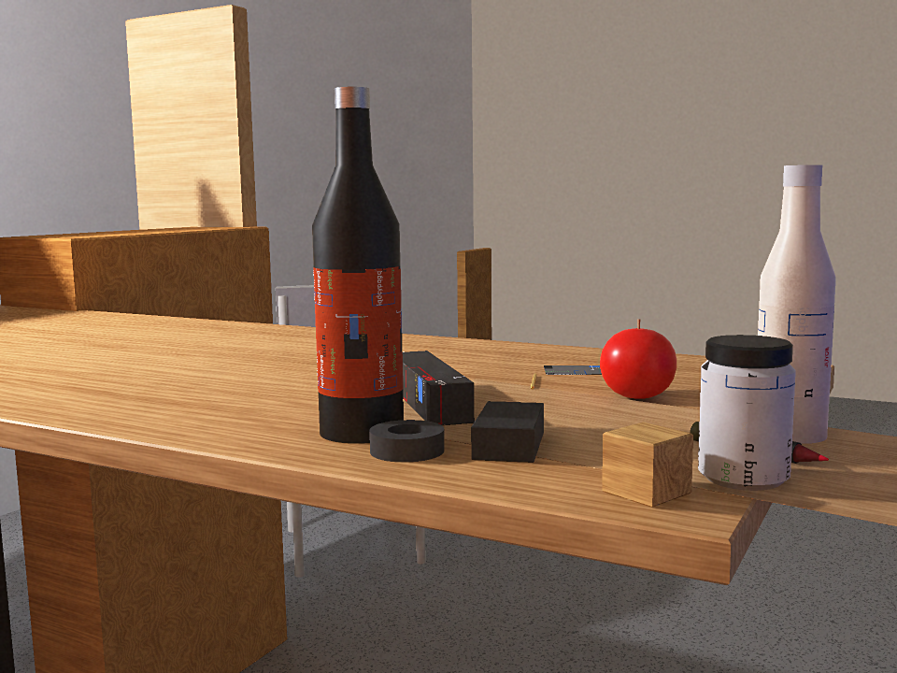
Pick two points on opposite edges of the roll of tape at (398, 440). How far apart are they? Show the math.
Actual size ~ 6.0 cm
Edge pixels: (370, 442), (443, 439)
Size in the image = sqrt((443 - 370)**2 + (442 - 439)**2) = 73 px
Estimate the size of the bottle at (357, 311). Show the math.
Actual size ~ 30.0 cm
Edge pixels: (352, 87), (361, 442)
Size in the image = sqrt((361 - 352)**2 + (442 - 87)**2) = 355 px
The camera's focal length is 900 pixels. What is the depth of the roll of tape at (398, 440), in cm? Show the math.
Depth = focal length * actual size / size in the image = 900 * 6.0 / 73 = 74.0 cm
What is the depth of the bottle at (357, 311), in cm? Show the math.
Depth = focal length * actual size / size in the image = 900 * 30.0 / 355 = 76.1 cm
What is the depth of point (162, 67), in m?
2.21
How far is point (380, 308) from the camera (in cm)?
76.1
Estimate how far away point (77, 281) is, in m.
1.70
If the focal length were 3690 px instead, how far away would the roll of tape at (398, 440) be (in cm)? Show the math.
Depth = focal length * actual size / size in the image = 3690 * 6.0 / 73 = 303.3 cm
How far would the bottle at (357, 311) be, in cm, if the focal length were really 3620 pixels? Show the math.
Depth = focal length * actual size / size in the image = 3620 * 30.0 / 355 = 305.9 cm
